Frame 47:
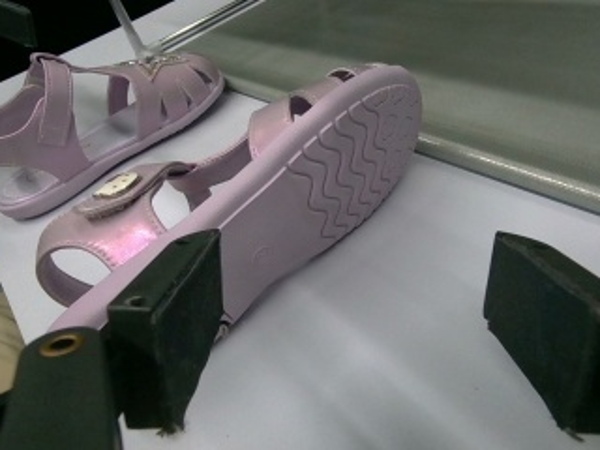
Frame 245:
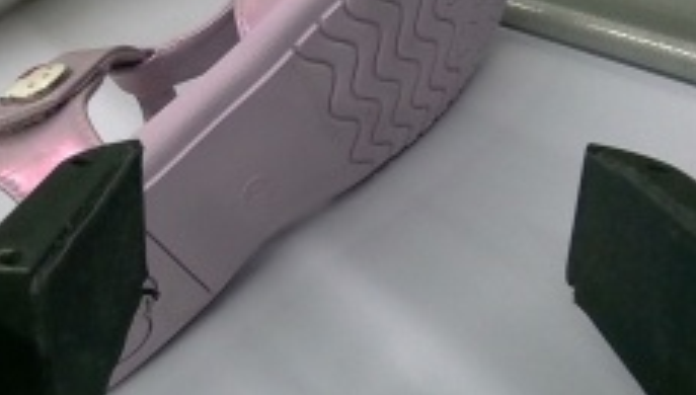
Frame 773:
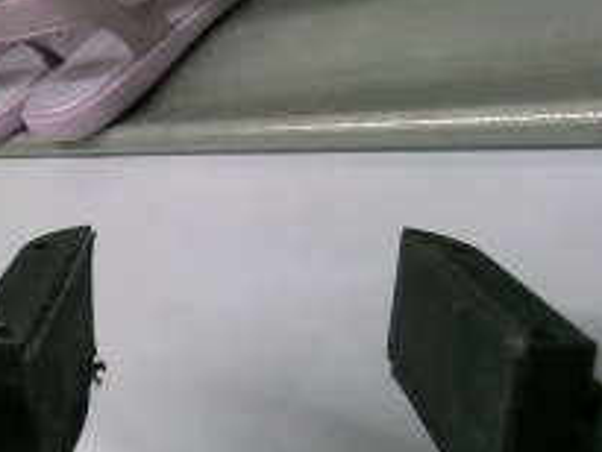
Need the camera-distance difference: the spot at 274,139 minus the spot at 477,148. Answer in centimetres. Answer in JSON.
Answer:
{"answer_cm": 3.0}
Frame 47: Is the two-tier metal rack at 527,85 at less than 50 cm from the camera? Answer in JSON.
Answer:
{"answer": true}
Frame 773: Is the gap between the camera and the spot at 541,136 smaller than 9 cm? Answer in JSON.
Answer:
{"answer": false}
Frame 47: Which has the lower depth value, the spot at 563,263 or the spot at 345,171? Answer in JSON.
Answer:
{"answer": "spot at 563,263"}
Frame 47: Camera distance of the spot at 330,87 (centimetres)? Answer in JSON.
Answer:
{"answer_cm": 14.6}
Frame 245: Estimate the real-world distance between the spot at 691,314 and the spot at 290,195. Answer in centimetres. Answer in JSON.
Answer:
{"answer_cm": 10.1}
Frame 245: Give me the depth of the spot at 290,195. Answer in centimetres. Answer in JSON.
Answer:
{"answer_cm": 16.5}
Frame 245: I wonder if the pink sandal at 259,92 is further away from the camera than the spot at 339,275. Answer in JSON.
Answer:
{"answer": false}
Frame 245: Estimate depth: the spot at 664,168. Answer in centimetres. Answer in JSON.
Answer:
{"answer_cm": 9.4}
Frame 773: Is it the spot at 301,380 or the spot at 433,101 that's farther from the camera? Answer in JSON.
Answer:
{"answer": "spot at 433,101"}
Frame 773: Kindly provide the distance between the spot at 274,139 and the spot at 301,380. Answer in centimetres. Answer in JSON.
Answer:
{"answer_cm": 8.1}
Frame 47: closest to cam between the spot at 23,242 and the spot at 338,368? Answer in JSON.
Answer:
{"answer": "spot at 338,368"}
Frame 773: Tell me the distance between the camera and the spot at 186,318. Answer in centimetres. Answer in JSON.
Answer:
{"answer_cm": 17.2}
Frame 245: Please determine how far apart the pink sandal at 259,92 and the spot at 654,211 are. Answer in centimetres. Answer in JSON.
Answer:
{"answer_cm": 8.1}
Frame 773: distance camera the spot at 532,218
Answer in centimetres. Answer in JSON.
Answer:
{"answer_cm": 14.9}
